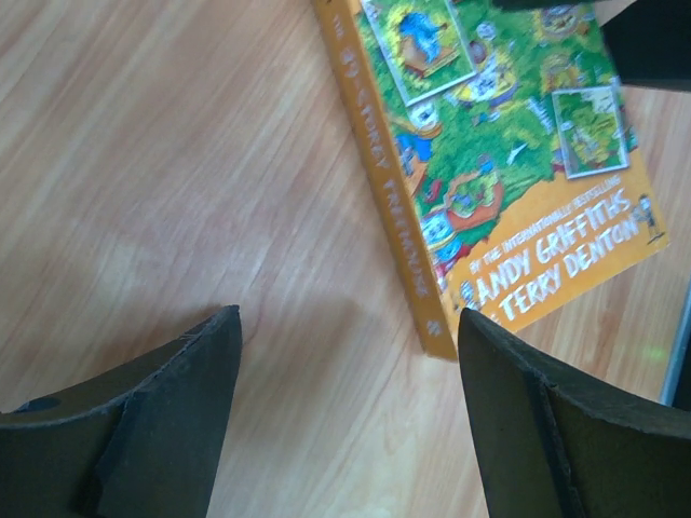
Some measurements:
The camera is separated from the point at (x=375, y=63) by 160mm.
Relative to the camera, the point at (x=357, y=130) sits at a depth of 171mm.
Between the point at (x=581, y=314) and the point at (x=436, y=377), the one closer to the camera is the point at (x=436, y=377).
The distance from the camera to the point at (x=111, y=321) is 135mm.
From the viewpoint of this photo, the point at (x=479, y=395) is 122mm away.
